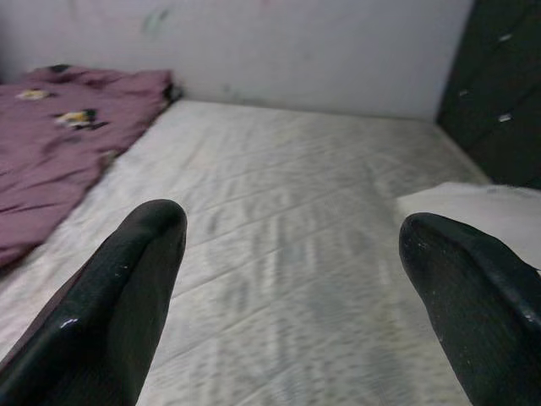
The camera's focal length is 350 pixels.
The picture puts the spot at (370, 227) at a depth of 74.6 cm.
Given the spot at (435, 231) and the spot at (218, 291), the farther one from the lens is the spot at (218, 291).
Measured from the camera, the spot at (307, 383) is 44.4 cm away.
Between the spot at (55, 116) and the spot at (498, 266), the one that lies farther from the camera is the spot at (55, 116).
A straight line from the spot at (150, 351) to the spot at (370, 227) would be 70.7 cm long.
